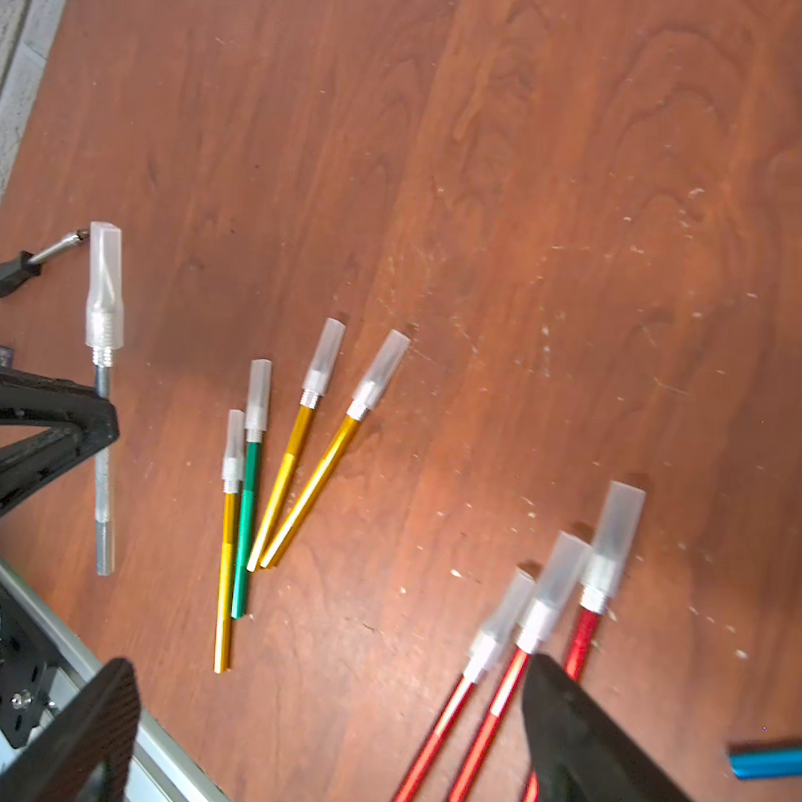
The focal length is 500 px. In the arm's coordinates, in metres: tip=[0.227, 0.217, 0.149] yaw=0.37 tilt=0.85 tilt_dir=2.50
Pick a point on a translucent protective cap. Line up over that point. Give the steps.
Translucent protective cap: at (372, 387)
Going straight down, the gripper lands at: (500, 602)
Offset right in the image ≈ -0.058 m
Offset up in the image ≈ 0.094 m
Image right, in the arm's axes = (cos(yaw), sin(yaw)) = (cos(0.37), sin(0.37)) = (0.932, 0.362)
Image up, in the arm's axes = (-sin(yaw), cos(yaw)) = (-0.362, 0.932)
Move = offset right × image right + offset up × image up = -0.058 × (0.932, 0.362) + 0.094 × (-0.362, 0.932) = (-0.088, 0.067) m
New position = tip + move = (0.227, 0.217) + (-0.088, 0.067) = (0.139, 0.284) m
Length of the move = √((-0.088)² + 0.067²) = 0.111 m
Lined up before moving (within 0.02 m)? 0.111 ≥ 0.02, so no
